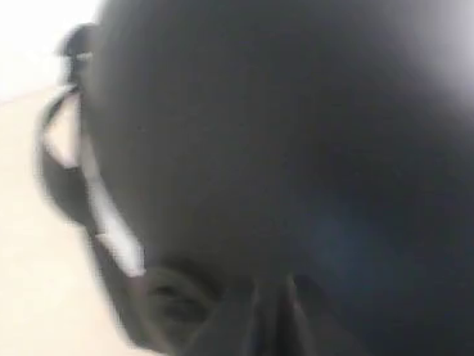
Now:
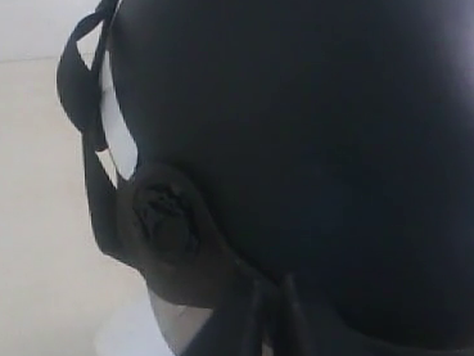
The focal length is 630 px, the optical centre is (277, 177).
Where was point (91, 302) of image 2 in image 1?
hidden
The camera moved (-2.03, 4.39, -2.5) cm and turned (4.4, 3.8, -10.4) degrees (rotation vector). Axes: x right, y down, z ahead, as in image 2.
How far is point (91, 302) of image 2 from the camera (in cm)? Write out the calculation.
Same point in image 1: hidden, so can't triangulate
Estimated depth ≈ 54.9 cm
